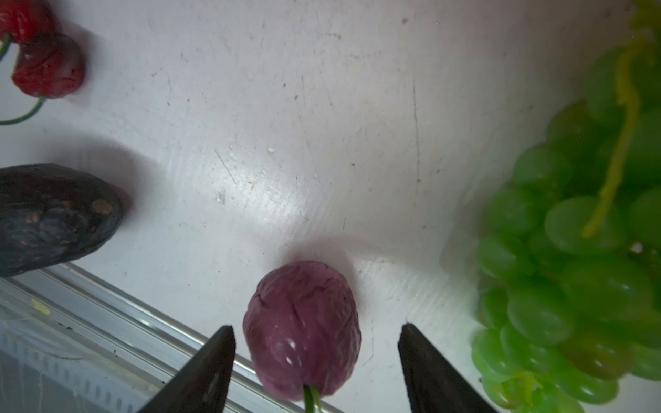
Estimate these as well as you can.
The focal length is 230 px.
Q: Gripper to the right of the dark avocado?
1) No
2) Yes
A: 2) Yes
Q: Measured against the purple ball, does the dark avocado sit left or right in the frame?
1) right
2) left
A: 2) left
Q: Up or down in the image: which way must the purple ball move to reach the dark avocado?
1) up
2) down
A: 1) up
